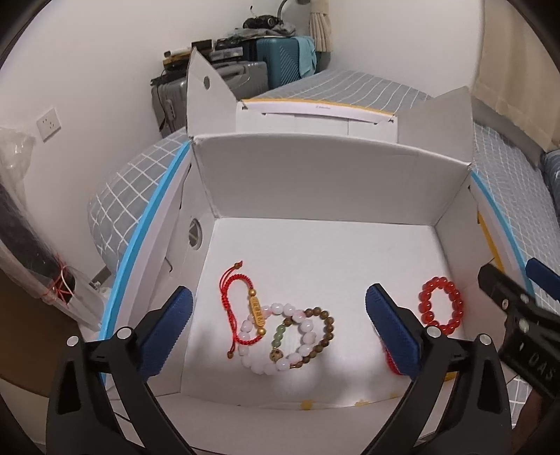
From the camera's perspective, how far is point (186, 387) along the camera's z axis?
0.15 m

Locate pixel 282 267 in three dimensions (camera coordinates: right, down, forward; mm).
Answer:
(5, 41, 237)

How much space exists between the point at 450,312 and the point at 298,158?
0.857 feet

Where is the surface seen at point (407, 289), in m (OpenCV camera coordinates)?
(0.152, 0.070, 0.214)

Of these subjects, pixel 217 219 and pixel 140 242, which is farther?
pixel 217 219

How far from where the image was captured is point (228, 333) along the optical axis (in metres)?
0.19

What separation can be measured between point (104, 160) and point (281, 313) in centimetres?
86.7

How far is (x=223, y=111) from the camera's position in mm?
296

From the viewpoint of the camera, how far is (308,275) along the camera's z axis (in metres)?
0.23

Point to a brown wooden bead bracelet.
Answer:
(320, 336)

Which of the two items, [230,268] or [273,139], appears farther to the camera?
[230,268]

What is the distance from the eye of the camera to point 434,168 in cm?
19.4

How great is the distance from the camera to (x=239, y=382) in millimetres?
163

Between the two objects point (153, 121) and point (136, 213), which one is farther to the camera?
point (153, 121)

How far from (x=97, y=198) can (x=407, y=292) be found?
58.9 cm

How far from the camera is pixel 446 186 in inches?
8.24

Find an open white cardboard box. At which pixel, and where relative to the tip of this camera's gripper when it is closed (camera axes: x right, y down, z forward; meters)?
(329, 175), offset (0.055, -0.093, 0.091)

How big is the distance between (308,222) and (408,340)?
0.22m

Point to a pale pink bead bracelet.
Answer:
[277,340]

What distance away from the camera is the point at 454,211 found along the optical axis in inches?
8.67
